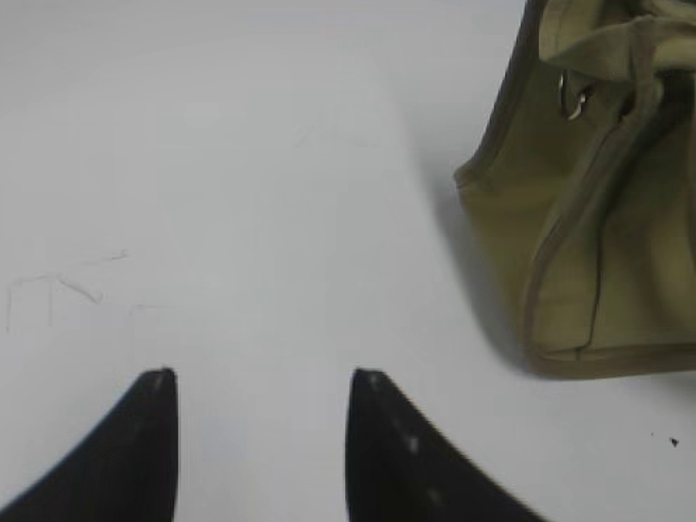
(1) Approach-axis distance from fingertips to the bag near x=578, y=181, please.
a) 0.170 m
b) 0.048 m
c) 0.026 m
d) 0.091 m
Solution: a
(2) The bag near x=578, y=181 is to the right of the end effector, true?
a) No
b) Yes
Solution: b
